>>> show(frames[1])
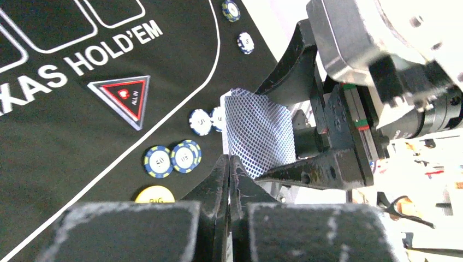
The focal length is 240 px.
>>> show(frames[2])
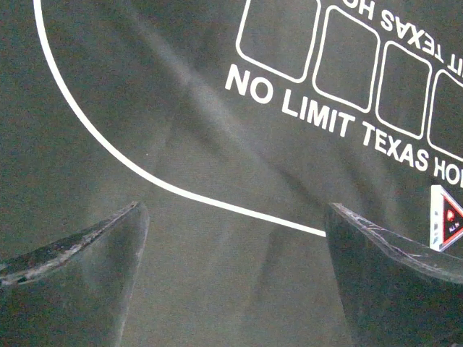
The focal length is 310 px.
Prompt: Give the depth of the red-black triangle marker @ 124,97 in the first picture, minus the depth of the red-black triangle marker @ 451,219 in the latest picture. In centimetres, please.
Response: -5.4 cm

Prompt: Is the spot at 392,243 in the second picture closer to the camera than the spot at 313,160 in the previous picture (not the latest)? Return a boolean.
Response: true

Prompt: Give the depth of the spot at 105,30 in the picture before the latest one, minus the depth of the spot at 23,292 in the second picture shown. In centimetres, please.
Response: 21.1 cm

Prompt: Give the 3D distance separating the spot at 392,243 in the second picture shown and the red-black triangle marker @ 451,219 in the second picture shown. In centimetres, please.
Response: 30.1 cm

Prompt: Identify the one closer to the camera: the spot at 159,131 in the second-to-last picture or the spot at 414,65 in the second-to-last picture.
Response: the spot at 414,65 in the second-to-last picture

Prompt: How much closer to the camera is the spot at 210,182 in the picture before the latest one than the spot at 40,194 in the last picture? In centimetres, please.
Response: 10.1 cm

